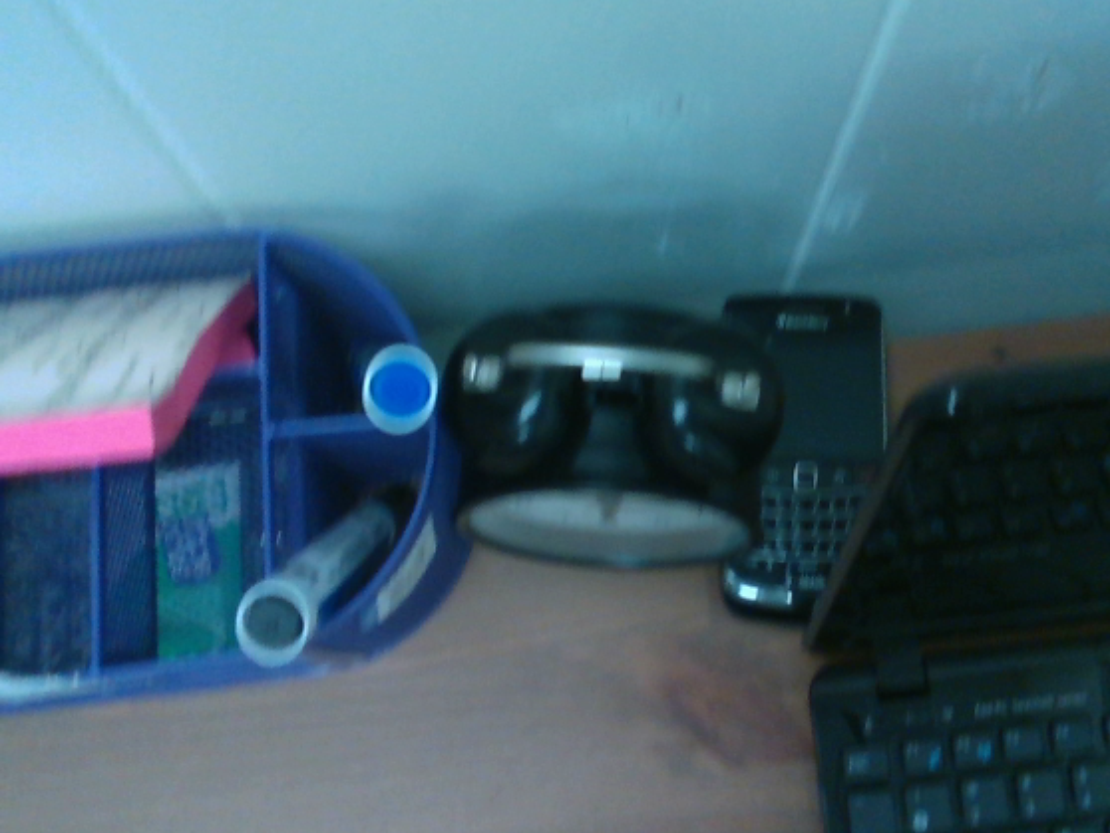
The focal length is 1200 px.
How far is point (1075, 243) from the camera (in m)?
0.47
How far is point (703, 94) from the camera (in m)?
0.33
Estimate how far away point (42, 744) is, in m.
0.40
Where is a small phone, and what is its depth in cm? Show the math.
Pixel: (824, 342)
Endpoints: (804, 297), (804, 615)
Apparent size = 615 − 297 = 318 px
True size ≈ 11.2 cm
Depth = focal length × true size / apparent size = 1200 × 11.2 / 318 = 42.3 cm
